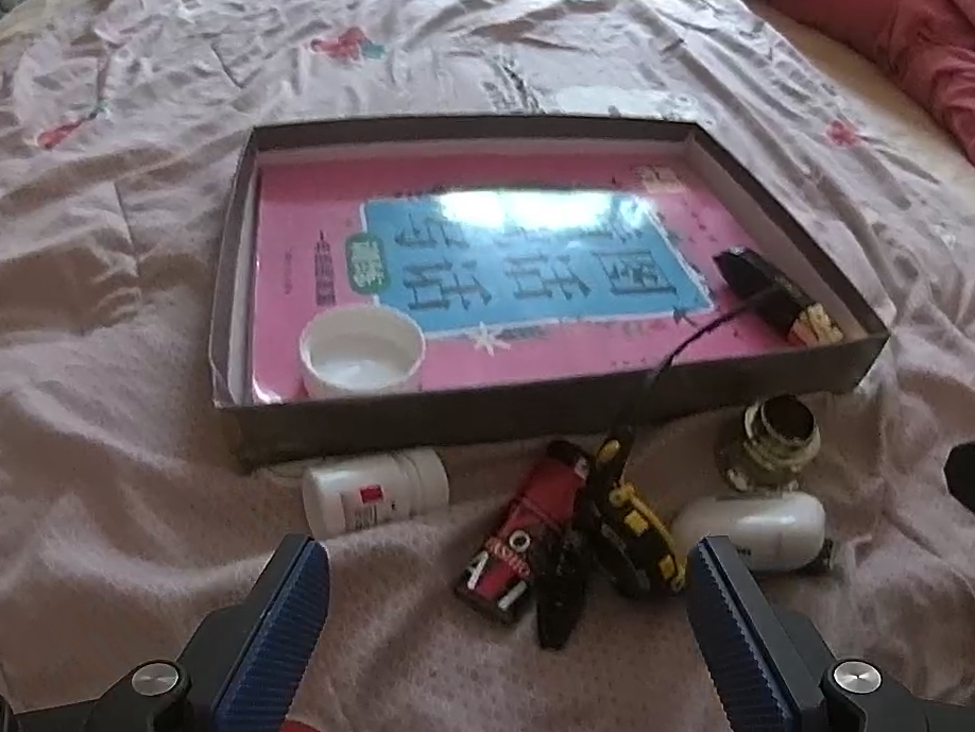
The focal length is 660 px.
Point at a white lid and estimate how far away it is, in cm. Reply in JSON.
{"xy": [362, 350], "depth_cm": 25.8}
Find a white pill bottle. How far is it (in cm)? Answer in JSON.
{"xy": [374, 490], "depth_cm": 21.1}
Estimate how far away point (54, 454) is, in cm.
20.7
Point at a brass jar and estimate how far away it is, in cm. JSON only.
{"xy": [779, 444], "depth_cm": 25.1}
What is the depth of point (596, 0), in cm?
70.3
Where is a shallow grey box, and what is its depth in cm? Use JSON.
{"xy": [566, 412], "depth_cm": 25.3}
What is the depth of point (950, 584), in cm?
22.9
